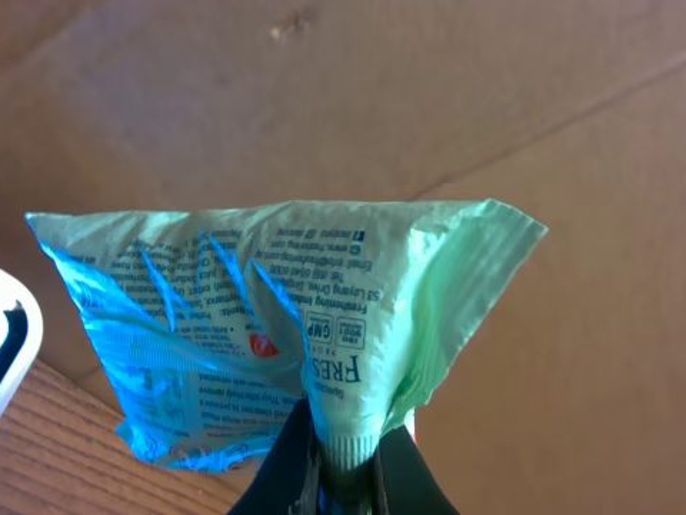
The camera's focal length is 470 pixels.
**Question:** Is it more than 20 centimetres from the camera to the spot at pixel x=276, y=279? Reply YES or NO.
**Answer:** NO

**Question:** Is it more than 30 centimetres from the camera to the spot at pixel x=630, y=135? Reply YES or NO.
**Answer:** NO

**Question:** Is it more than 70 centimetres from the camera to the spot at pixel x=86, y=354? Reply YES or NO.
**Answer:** NO

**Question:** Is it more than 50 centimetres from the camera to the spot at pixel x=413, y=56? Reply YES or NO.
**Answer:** NO

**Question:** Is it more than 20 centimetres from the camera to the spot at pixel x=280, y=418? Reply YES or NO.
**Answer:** NO

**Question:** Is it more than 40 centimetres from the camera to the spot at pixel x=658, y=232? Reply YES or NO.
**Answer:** NO

